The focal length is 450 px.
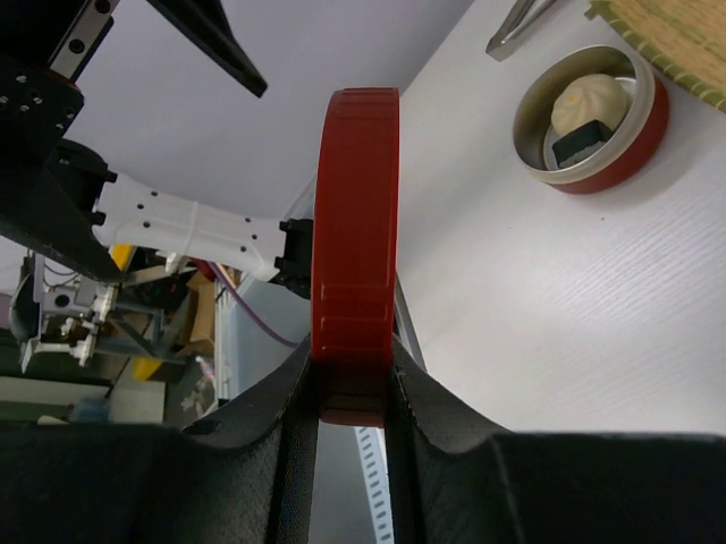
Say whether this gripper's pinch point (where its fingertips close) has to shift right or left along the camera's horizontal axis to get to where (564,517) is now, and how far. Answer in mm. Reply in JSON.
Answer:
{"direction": "right", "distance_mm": 17}

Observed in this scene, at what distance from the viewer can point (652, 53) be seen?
1.188 ft

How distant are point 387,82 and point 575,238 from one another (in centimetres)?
46.8

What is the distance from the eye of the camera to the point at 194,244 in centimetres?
47.8

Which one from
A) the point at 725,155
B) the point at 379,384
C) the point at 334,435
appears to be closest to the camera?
the point at 379,384

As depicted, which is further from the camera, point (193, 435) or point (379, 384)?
point (379, 384)

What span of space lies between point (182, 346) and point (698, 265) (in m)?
3.198

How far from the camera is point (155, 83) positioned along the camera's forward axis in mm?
660

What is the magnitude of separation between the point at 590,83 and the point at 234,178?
625 millimetres

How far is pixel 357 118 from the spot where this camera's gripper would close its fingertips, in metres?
0.070

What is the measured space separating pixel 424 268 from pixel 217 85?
436mm

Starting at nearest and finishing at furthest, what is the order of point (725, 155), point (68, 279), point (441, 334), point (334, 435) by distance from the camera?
point (725, 155), point (441, 334), point (334, 435), point (68, 279)

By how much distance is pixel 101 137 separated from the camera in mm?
710

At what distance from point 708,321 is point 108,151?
821 millimetres

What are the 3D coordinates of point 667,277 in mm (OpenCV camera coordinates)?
(225, 1, 325)

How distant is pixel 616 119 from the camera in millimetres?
357

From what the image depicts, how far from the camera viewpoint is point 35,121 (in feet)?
0.613

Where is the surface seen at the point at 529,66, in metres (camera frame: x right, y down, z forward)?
(0.183, -0.231, 0.486)

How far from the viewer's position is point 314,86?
0.715 metres

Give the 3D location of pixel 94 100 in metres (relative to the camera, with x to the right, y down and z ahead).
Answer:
(-0.404, -0.265, 0.662)

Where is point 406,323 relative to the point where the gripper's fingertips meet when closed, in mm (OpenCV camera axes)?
(57, 38, 398)

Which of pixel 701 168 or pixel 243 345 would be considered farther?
pixel 243 345

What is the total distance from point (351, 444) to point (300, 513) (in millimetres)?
511

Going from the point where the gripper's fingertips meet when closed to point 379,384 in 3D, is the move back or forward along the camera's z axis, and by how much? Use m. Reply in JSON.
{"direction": "back", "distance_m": 0.033}

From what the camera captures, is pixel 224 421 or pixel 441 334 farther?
pixel 441 334

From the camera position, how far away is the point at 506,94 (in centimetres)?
50.3

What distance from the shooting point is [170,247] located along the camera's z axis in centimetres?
47.4
